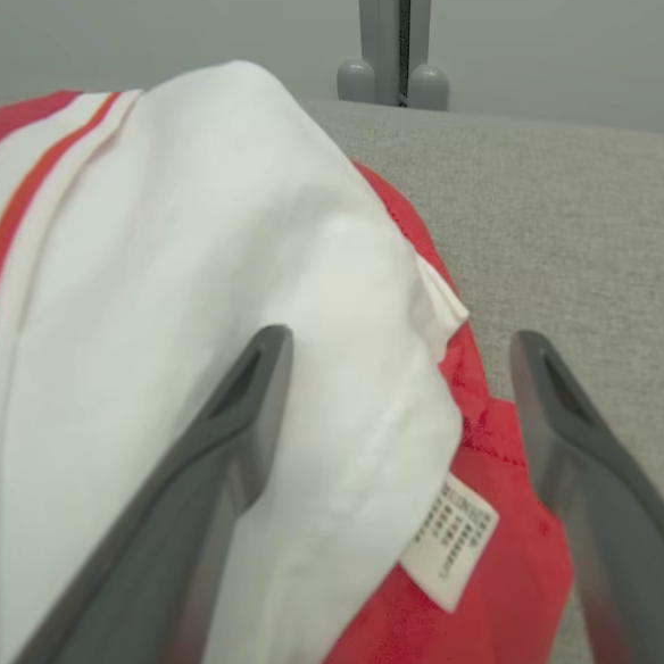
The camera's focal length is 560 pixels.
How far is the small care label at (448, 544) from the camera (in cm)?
12.0
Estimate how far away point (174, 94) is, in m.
0.137
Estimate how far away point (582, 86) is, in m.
0.508
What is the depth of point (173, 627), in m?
0.060
